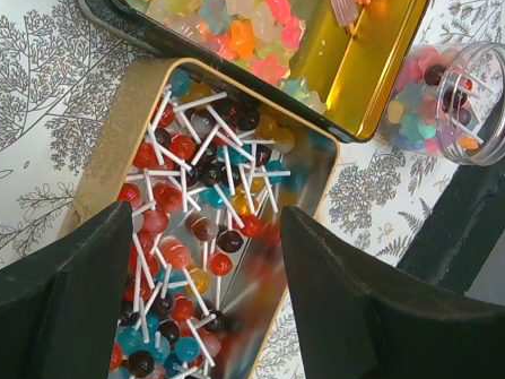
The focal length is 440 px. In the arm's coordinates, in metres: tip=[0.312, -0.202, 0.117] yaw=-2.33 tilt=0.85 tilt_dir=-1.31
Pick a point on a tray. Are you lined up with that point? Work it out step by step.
Tray: pixel (351, 71)
Going straight down, the gripper lands at: (111, 164)
Offset right in the image ≈ 0.153 m
Offset up in the image ≈ 0.049 m
Image right, in the arm's axes = (cos(yaw), sin(yaw)) = (cos(-2.33), sin(-2.33)) = (-0.688, -0.725)
Image up, in the arm's axes = (-sin(yaw), cos(yaw)) = (0.725, -0.688)
Move = offset right * image right + offset up * image up = 0.153 * (-0.688, -0.725) + 0.049 * (0.725, -0.688) = (-0.070, -0.145) m
Target = tip + move = (0.312, -0.202) + (-0.070, -0.145) = (0.242, -0.347) m
Distance to move = sqrt((-0.070)^2 + (-0.145)^2) = 0.161 m
Lined up (within 0.02 m)? 0.161 >= 0.02, so no
